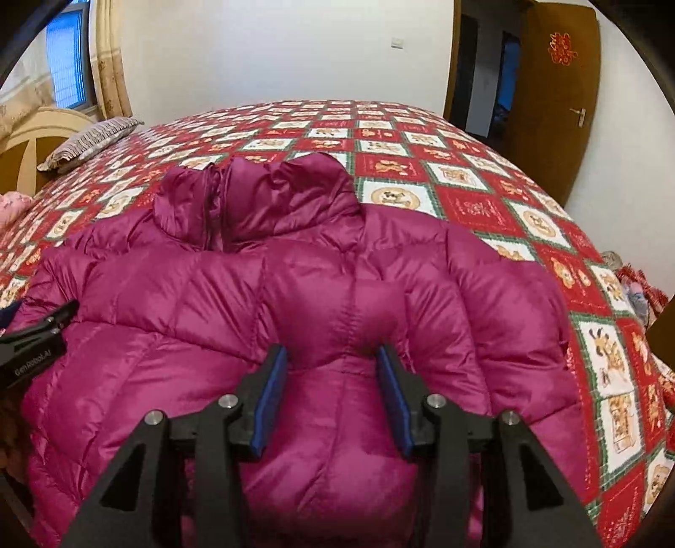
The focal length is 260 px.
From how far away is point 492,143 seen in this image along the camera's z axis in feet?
9.005

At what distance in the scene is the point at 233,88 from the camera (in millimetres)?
1416

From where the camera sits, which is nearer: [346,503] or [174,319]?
[346,503]

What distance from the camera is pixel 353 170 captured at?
295 mm

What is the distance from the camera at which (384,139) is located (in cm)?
42.0

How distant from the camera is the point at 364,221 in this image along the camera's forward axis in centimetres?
18.7

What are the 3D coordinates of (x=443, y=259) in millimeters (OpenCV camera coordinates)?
(71, -18, 153)

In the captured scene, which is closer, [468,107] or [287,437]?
[287,437]

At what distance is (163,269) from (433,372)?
0.171 m

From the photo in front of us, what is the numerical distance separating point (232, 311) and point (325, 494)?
9.8 cm

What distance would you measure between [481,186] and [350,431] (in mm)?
339

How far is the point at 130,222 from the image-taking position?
0.630 feet

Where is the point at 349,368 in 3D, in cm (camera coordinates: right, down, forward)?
(0.9, 3.8, 11.6)

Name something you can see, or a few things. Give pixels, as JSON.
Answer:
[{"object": "brown door", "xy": [553, 84]}]

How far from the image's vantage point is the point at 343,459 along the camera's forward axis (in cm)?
8.4

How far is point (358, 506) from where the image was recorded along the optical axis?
71mm

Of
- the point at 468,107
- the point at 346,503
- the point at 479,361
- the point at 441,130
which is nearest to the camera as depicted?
the point at 346,503

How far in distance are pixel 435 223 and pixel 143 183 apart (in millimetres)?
408
